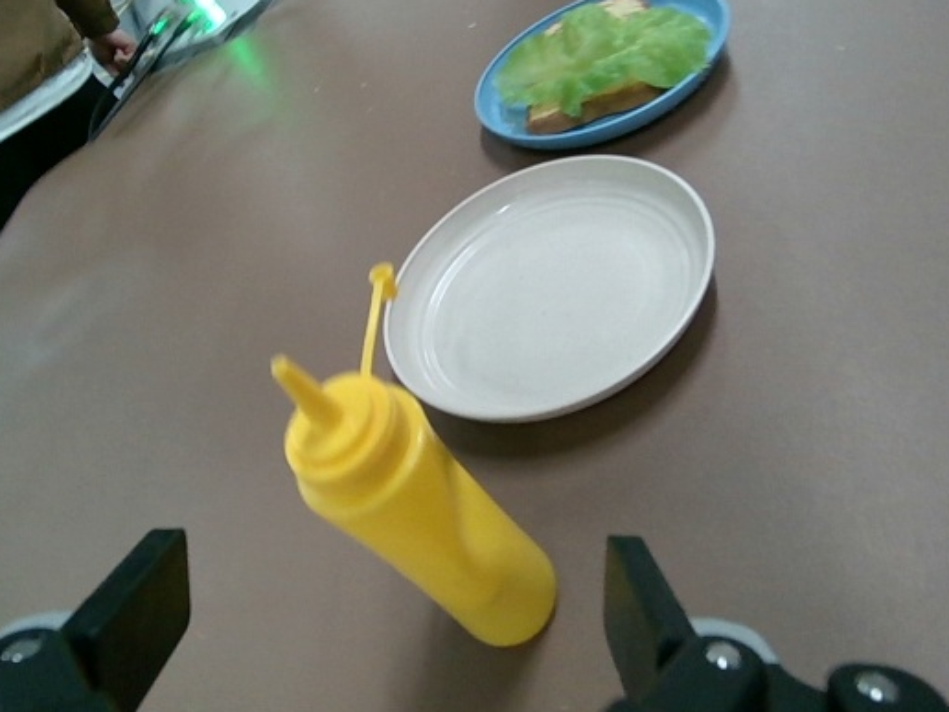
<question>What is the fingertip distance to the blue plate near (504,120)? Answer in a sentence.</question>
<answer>The distance from the fingertips to the blue plate near (504,120) is 437 mm.</answer>
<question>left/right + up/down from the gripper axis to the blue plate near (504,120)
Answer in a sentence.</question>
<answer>To line the gripper up with the blue plate near (504,120) in its own frame, it should move 57 mm to the right and 145 mm up.</answer>
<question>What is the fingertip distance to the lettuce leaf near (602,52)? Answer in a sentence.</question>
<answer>The distance from the fingertips to the lettuce leaf near (602,52) is 443 mm.</answer>
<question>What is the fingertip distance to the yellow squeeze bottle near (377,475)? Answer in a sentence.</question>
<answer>The distance from the fingertips to the yellow squeeze bottle near (377,475) is 55 mm.</answer>
